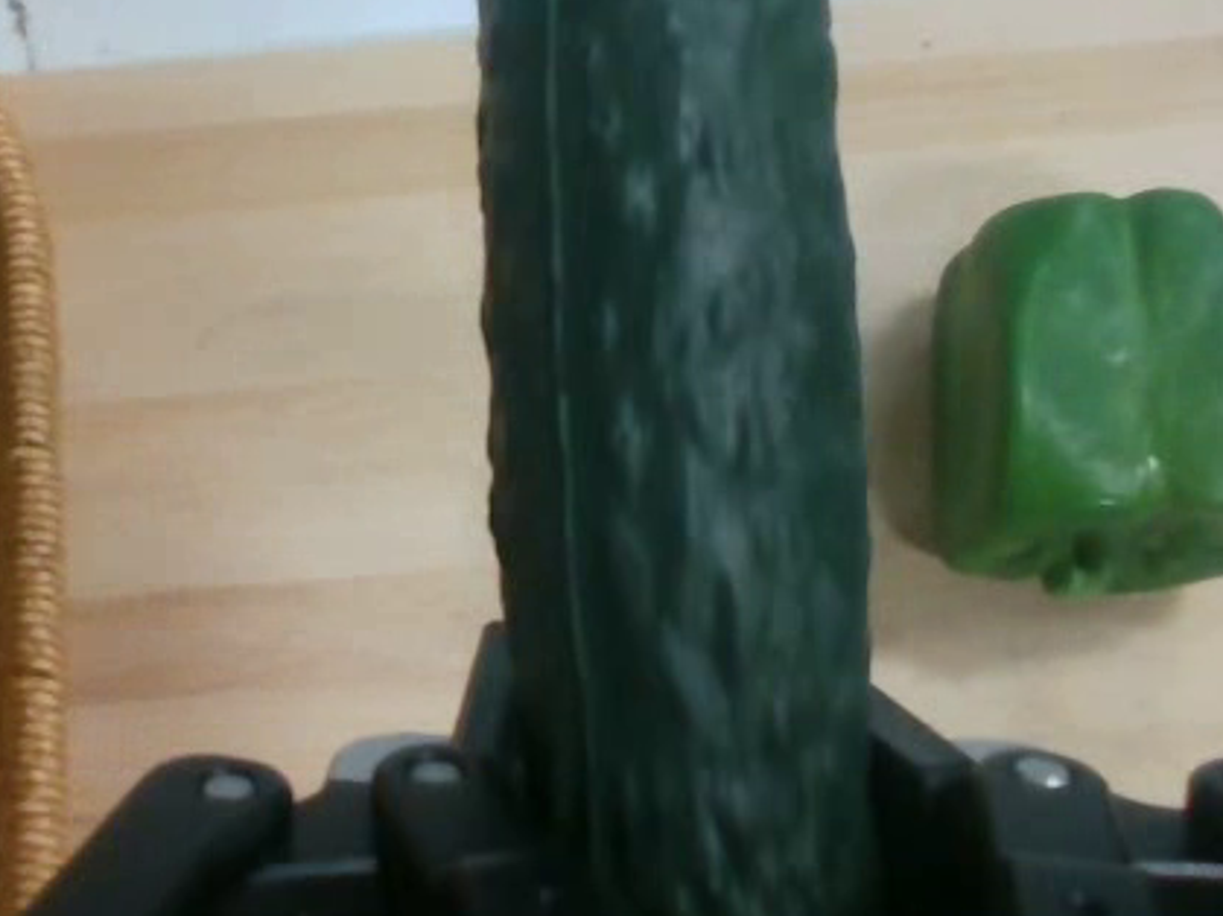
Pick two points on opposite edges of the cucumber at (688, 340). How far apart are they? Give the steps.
Actual size ≈ 3.0 cm
Endpoints: (489, 349), (857, 333)
Size in pixels = sqrt((857 - 489)^2 + (349 - 333)^2) = 368 px
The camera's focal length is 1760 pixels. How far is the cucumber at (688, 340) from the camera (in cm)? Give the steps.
Depth = focal length * actual size / size in pixels = 1760 * 3.0 / 368 = 14.3 cm
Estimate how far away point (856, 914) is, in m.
0.136
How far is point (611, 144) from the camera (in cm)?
14.0
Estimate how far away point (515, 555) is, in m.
0.145
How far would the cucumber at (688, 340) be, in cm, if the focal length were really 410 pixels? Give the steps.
Depth = focal length * actual size / size in pixels = 410 * 3.0 / 368 = 3.3 cm
